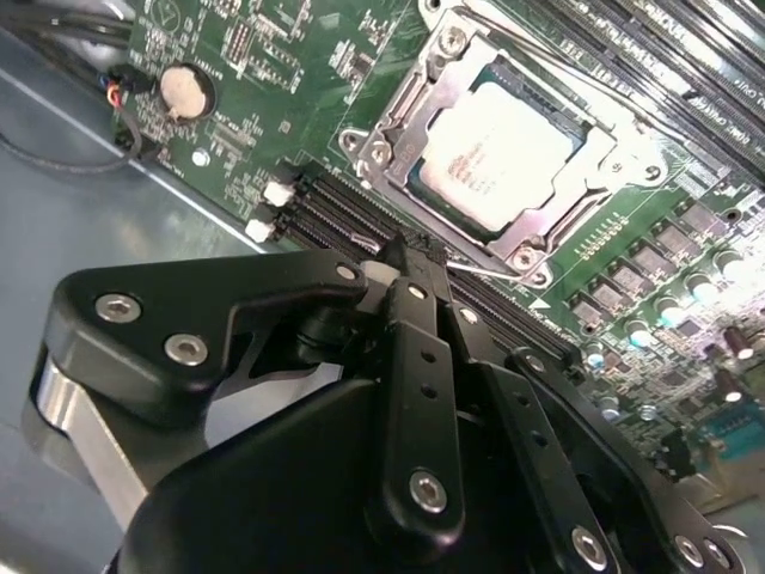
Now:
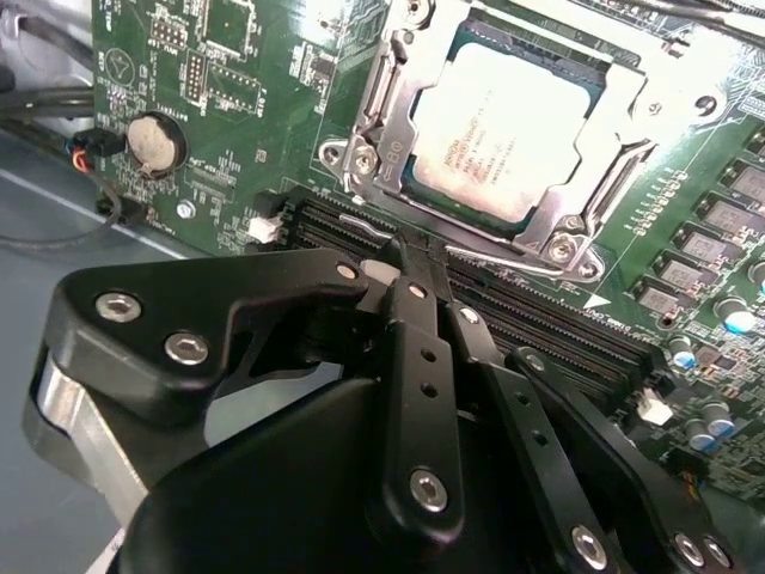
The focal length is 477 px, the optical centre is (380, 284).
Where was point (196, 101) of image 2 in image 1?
[235, 64]
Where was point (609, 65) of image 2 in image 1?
[591, 126]
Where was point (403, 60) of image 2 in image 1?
[433, 80]
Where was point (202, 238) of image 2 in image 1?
[210, 186]
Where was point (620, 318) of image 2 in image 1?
[555, 321]
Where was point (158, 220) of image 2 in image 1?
[169, 161]
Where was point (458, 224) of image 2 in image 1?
[445, 222]
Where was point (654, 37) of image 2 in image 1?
[629, 113]
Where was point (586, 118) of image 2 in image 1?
[566, 163]
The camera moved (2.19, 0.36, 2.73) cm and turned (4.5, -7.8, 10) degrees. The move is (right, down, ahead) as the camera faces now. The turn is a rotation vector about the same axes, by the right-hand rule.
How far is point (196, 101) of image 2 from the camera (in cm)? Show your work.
In image 1: (235, 64)
Lens distortion: small
With the camera's turn undone = (235, 64) rotated by (-4.5, 7.8, -10) degrees = (276, 135)
Shift in x = 276 - 196 = 80 px
Pixels from centre = 276 - 380 = -104 px
Depth = (focal length * move right - pixels from centre * move ahead) / shift = (477 * 2.19 - (-104) * 2.73) / 80 = (1044.63 - (-283.92)) / 80 = 1328.55 / 80 = 16.6 cm
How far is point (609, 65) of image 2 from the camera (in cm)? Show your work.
In image 1: (591, 126)
Lens distortion: small
With the camera's turn undone = (591, 126) rotated by (-4.5, 7.8, -10) degrees = (637, 116)
Shift in y = 116 - 65 = 51 px
Pixels from centre = 116 - 284 = -168 px
Depth = (focal length * move down - pixels from centre * move ahead) / shift = (477 * 0.36 - (-168) * 2.73) / 51 = (171.72 - (-458.64)) / 51 = 630.36 / 51 = 12.4 cm
